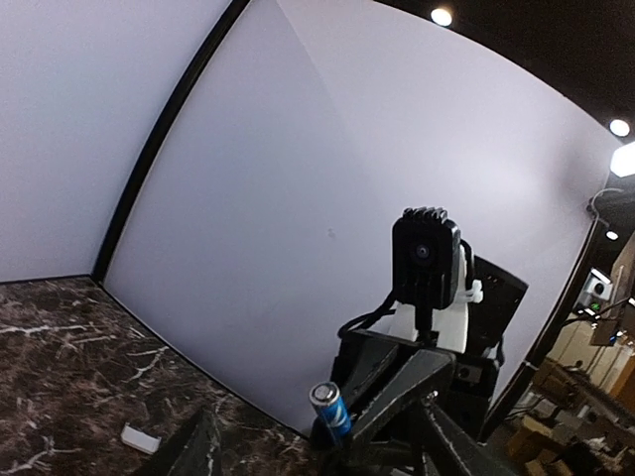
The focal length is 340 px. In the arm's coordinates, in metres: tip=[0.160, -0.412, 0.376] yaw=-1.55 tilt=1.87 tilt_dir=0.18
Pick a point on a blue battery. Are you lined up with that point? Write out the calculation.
Blue battery: pixel (324, 396)
Spot straight below the gripper: below the image
Offset right in the image ≈ 0.002 m
Offset up in the image ≈ 0.015 m
Image right, in the arm's axes = (cos(yaw), sin(yaw)) = (cos(-1.55), sin(-1.55)) = (0.021, -1.000)
Image up, in the arm's axes = (-sin(yaw), cos(yaw)) = (1.000, 0.021)
Move = offset right × image right + offset up × image up = 0.002 × (0.021, -1.000) + 0.015 × (1.000, 0.021) = (0.015, -0.002) m
Goal = tip + move = (0.160, -0.412) + (0.015, -0.002) = (0.175, -0.414) m
Length of the move = √(0.015² + (-0.002)²) = 0.015 m
Lined up (within 0.02 m)? 0.015 < 0.02, so yes
